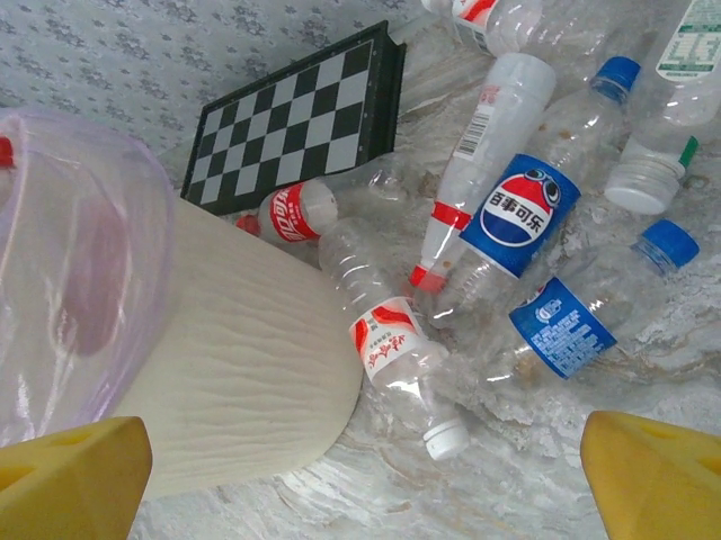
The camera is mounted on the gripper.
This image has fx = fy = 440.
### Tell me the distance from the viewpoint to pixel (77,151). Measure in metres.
0.231

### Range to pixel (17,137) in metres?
0.227

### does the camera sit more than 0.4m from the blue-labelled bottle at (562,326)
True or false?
False.

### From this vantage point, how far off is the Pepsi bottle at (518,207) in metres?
0.313

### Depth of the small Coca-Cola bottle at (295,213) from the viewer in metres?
0.464

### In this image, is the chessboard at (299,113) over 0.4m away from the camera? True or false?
True.

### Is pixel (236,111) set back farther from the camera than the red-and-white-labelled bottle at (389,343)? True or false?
True.

